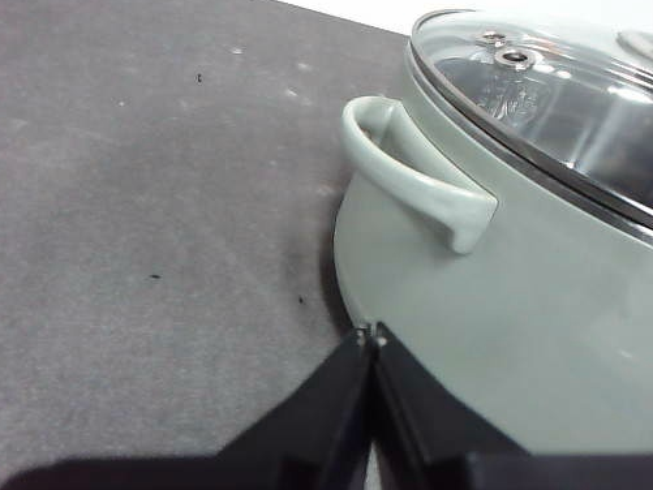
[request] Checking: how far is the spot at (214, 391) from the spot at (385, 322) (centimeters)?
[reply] About 8 centimeters.
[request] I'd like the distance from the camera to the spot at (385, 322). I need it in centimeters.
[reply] About 26 centimeters.
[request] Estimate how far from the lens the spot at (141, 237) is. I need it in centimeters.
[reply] About 32 centimeters.
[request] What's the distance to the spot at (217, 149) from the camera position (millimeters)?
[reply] About 411 millimeters.
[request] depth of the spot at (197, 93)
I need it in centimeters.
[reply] About 47 centimeters.
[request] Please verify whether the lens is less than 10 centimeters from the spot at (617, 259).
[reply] No.
